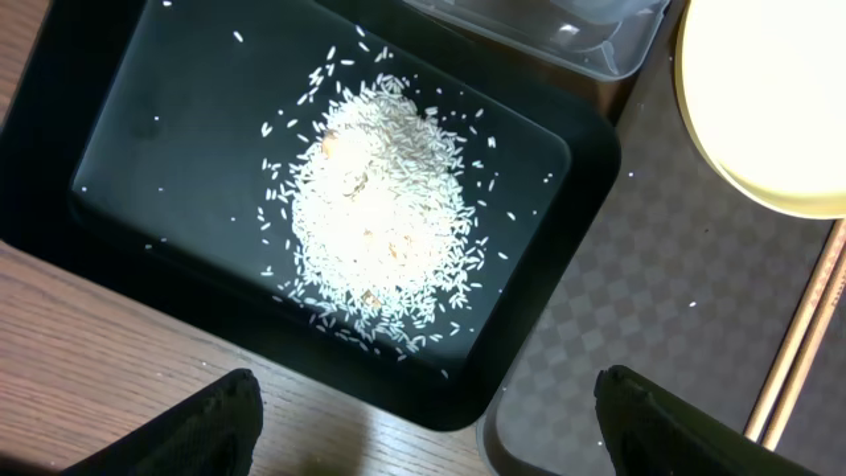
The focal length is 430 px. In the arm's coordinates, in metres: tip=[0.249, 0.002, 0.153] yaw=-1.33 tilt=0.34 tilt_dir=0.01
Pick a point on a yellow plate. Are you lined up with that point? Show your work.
Yellow plate: pixel (759, 50)
Going straight down, the gripper lands at: (403, 260)
Error right in the picture ≈ 0.205 m
Error up in the picture ≈ 0.124 m
Picture right, in the arm's axes = (cos(yaw), sin(yaw)) = (cos(-1.33), sin(-1.33)) = (0.238, -0.971)
Picture up, in the arm's axes = (-sin(yaw), cos(yaw)) = (0.971, 0.238)
Move = error right × picture right + error up × picture up = 0.205 × (0.238, -0.971) + 0.124 × (0.971, 0.238) = (0.169, -0.170) m
Goal = tip + move = (0.249, 0.002) + (0.169, -0.170) = (0.418, -0.168) m
Length of the move = √(0.169² + (-0.170)²) = 0.240 m
Lined up (within 0.02 m)? 0.240 ≥ 0.02, so no
